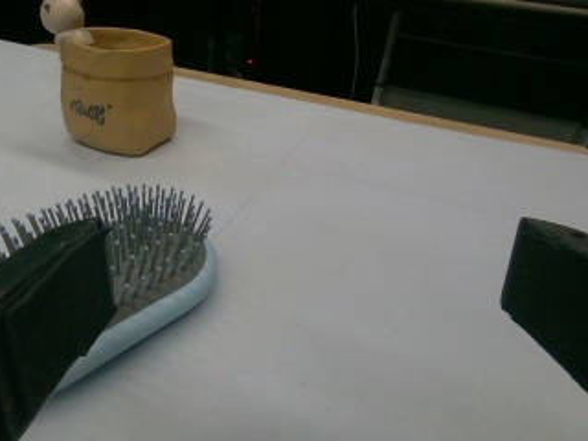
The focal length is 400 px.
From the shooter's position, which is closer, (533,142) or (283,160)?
(283,160)

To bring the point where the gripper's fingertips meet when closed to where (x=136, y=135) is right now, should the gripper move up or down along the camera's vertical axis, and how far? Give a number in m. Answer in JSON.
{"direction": "up", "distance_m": 0.069}

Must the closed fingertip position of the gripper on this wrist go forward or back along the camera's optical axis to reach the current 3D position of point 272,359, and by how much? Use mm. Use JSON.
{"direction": "forward", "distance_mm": 51}

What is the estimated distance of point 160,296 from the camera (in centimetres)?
16.2

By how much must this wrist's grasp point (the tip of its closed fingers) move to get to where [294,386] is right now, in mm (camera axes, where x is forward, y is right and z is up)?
(41, -3, -58)

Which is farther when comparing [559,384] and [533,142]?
[533,142]

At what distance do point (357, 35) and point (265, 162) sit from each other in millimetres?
1489

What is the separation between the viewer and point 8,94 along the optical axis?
1.227 feet

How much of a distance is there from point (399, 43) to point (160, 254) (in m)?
1.624

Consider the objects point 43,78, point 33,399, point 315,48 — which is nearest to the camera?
point 33,399

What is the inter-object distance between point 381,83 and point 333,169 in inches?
56.42

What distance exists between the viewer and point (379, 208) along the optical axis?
0.268m

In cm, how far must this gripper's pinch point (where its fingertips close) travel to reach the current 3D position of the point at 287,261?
10.3

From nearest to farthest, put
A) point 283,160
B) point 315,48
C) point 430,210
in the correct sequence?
1. point 430,210
2. point 283,160
3. point 315,48

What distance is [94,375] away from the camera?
14.8cm

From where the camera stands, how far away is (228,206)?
25.2cm

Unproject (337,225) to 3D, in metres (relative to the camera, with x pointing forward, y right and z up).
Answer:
(0.247, 0.026, -0.003)

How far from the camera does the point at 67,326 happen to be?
0.069m

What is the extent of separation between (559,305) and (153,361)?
138 millimetres

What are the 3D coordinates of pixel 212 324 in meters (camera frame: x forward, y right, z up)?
(0.174, -0.036, -0.046)

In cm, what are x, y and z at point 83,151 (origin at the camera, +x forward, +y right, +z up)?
(29.4, -16.0, 5.2)

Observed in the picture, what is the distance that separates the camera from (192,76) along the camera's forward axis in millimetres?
527

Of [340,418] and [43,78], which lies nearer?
[340,418]

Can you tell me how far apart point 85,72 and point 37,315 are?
25.0 centimetres

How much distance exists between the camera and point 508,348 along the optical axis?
18.2cm

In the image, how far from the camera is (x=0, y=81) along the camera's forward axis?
400mm

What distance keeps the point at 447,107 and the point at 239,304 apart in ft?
5.324
